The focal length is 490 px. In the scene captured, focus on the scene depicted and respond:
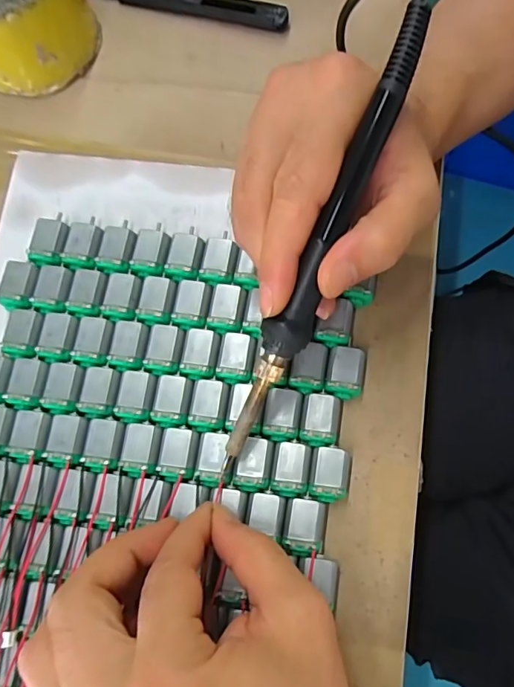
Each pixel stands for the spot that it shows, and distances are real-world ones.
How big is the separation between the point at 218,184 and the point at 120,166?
61 millimetres

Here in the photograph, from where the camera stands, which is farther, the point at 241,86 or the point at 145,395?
the point at 241,86

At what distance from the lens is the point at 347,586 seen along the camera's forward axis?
0.746 feet

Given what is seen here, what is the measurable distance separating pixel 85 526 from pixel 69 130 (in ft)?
0.784

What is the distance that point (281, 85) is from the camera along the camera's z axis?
217 mm

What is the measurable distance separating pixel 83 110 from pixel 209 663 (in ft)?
1.051

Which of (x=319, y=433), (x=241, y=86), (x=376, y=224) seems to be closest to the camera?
(x=376, y=224)

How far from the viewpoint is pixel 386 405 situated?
0.255 metres

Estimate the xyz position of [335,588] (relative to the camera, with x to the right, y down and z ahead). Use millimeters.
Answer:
(39, 118, 215)

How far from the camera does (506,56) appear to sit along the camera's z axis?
258mm

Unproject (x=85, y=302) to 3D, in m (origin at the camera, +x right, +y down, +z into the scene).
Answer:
(-0.088, -0.017, 0.280)

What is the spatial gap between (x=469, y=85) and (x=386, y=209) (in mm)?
106

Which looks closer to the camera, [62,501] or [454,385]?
[62,501]

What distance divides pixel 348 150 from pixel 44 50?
0.221 metres

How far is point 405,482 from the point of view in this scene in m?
0.240

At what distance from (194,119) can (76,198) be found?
87 millimetres

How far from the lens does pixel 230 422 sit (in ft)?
0.816

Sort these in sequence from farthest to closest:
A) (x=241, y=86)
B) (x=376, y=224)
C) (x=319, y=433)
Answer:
(x=241, y=86), (x=319, y=433), (x=376, y=224)

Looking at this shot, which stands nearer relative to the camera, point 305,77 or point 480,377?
point 305,77

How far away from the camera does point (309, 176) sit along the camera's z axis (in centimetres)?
20.0

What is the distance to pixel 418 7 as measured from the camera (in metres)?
0.192

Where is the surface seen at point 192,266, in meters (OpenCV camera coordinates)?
(-0.031, -0.038, 0.280)

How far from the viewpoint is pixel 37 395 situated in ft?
0.878
